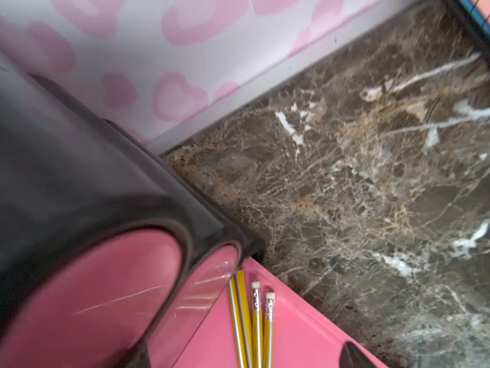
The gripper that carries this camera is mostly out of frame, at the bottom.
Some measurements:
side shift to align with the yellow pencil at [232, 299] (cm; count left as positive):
0.8
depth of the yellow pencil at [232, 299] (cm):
20.1
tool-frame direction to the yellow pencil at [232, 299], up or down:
down
